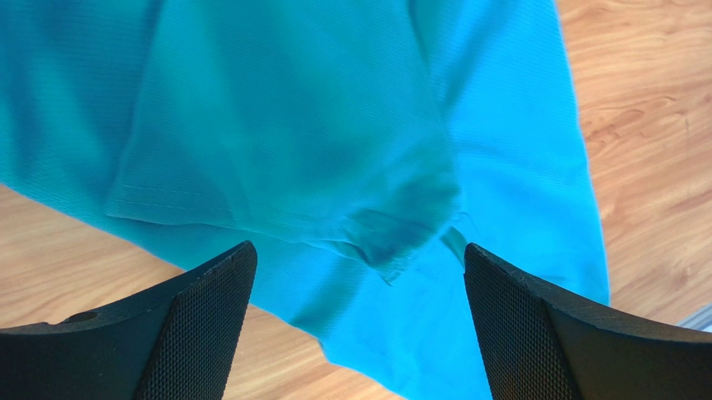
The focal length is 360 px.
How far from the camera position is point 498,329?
0.361ft

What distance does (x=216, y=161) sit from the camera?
0.501 feet

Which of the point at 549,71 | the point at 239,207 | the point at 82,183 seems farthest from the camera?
the point at 549,71

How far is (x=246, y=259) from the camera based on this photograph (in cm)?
13.6

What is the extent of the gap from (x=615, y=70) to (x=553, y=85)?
0.054 meters

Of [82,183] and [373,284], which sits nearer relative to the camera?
[82,183]

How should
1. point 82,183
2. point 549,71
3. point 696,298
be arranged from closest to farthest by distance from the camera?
point 82,183 → point 549,71 → point 696,298

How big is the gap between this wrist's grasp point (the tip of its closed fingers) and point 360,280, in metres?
0.074

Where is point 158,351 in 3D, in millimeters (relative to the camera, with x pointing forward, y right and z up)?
(77, -44, -32)

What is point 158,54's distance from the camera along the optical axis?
12.7 centimetres

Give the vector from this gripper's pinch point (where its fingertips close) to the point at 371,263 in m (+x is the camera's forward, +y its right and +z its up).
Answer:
(0.057, 0.007, -0.015)

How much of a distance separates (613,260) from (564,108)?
0.209m

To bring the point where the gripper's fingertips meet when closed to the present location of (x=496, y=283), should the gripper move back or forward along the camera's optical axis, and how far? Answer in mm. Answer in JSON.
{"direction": "back", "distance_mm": 37}

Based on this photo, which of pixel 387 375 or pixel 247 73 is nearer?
pixel 247 73

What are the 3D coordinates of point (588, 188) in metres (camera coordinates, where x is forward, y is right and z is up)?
(0.272, 0.173, 0.012)

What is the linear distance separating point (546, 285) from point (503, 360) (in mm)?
27

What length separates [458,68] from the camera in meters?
0.181

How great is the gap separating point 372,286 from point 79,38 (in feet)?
0.594

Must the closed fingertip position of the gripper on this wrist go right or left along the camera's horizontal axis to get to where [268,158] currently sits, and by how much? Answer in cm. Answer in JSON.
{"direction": "left", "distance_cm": 4.0}

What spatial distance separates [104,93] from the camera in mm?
126

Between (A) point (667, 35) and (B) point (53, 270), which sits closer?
(B) point (53, 270)

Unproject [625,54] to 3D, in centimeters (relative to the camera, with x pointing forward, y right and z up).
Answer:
(22.4, 16.6, 9.4)

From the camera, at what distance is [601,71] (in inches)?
8.76

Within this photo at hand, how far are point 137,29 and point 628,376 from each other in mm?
161

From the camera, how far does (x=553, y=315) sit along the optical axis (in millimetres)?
79

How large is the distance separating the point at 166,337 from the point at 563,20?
22.9 centimetres

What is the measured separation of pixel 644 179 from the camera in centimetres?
30.3
